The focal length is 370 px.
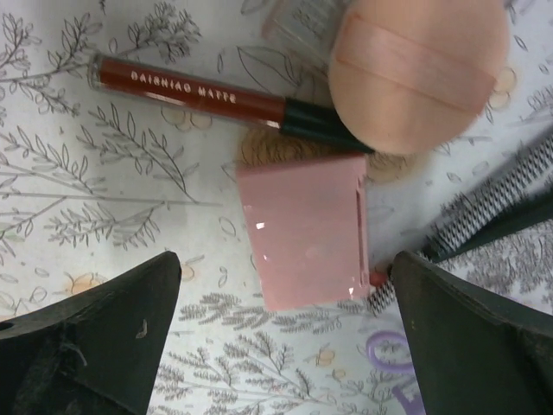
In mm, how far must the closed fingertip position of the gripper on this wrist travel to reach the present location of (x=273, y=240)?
18

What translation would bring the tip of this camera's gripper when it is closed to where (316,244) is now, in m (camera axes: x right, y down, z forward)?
(0.014, -0.004, 0.017)

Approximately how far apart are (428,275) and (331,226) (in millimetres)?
56

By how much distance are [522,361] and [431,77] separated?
0.286 feet

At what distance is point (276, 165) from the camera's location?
0.151 metres

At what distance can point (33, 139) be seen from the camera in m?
0.145

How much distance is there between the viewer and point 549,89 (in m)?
0.147

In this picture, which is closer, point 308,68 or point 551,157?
point 308,68

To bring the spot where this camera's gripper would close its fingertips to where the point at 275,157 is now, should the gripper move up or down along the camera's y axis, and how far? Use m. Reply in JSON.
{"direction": "up", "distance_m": 0.040}

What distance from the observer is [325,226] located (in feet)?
0.528

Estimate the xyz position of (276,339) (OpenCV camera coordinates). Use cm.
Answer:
(0.0, 7.4, 20.8)

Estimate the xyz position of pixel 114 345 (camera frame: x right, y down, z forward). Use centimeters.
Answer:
(-4.1, 3.5, 9.4)

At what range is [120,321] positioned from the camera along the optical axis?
0.097 metres

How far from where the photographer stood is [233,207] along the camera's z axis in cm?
16.5

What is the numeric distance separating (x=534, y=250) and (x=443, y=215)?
60mm

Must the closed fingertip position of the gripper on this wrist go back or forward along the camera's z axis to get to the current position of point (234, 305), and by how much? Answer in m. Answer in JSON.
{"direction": "forward", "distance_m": 0.044}

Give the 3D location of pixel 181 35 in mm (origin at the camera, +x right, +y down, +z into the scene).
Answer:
(-33, -59, 130)

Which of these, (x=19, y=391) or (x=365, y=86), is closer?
(x=19, y=391)

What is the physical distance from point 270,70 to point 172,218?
2.97 inches

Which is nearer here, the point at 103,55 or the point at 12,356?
the point at 12,356

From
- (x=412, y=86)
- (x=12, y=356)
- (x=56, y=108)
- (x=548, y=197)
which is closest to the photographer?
(x=12, y=356)

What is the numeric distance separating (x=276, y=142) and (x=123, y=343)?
9.1 centimetres

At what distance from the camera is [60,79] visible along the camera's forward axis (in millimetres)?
135

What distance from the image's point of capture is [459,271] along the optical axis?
19.3 cm

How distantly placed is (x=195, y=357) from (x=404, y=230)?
134 millimetres

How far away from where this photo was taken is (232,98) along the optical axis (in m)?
0.133

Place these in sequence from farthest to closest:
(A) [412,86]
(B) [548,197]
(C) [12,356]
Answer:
(B) [548,197] → (A) [412,86] → (C) [12,356]
